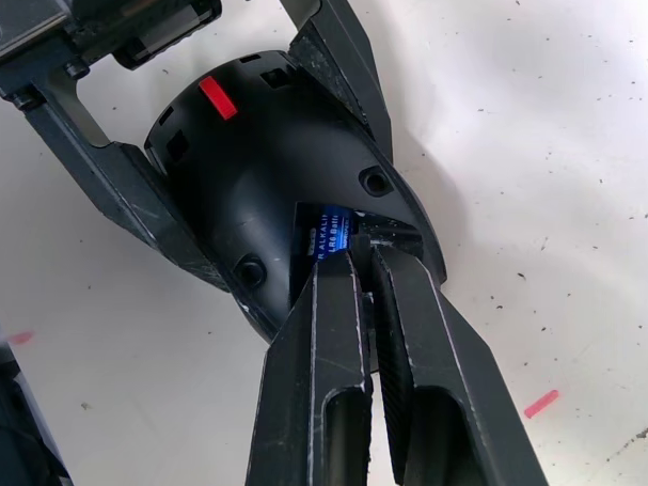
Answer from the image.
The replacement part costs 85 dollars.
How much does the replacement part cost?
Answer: 85 dollars
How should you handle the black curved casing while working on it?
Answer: Hold it steady and grip gently.
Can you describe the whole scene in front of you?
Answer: A black, curved casing that looks like the underside of a computer mouse is held by dark gripper jaws over a pale, speckled surface. Another pair of dark jaws reaches into an opening in it, where a blue-labelled battery is partly visible. There are a few red marks, including one on the casing and others on the surface.
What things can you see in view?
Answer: Dark gripper jaws, a black mouse-like casing, a blue-labelled battery, red marks, a pale surface
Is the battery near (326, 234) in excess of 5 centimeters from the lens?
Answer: yes
